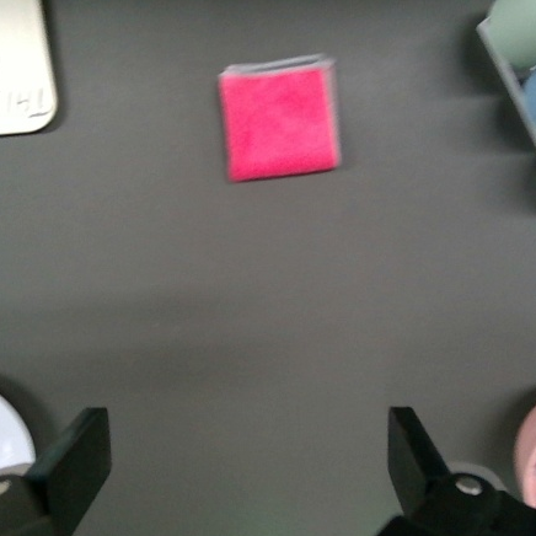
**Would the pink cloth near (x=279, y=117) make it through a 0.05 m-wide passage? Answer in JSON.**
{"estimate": false}

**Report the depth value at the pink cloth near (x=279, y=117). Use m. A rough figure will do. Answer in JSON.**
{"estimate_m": 0.50}

